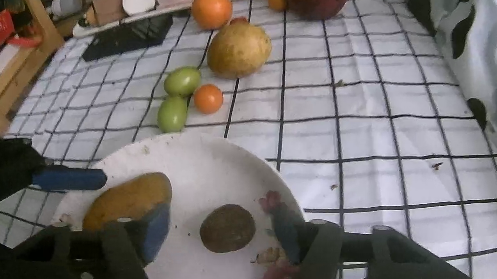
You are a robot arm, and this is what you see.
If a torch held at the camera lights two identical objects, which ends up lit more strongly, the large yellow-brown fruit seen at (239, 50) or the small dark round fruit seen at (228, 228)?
The small dark round fruit.
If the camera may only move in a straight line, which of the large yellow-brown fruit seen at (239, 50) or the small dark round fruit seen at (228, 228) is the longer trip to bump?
The large yellow-brown fruit.
